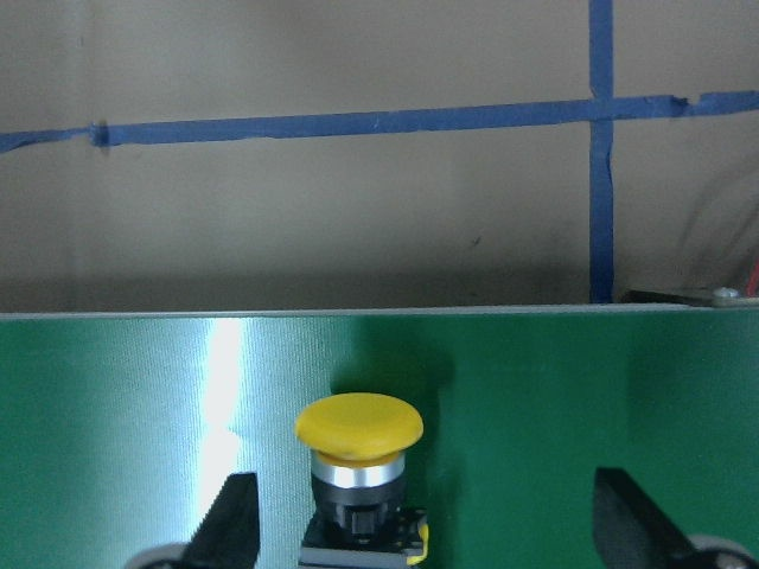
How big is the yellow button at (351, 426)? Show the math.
True span ≈ 4.0 cm
Opposite edges: (295, 426), (422, 426)
Span in the image = 422 - 295 = 127 px
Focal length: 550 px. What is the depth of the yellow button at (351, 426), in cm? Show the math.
Distance = focal length * true span / span in the image = 550 * 4.0 / 127 = 17.3 cm
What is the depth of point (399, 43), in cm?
25.3
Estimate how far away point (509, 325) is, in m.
0.18
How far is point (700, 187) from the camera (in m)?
0.24
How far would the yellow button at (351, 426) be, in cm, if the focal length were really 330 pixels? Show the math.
Distance = focal length * true span / span in the image = 330 * 4.0 / 127 = 10.4 cm
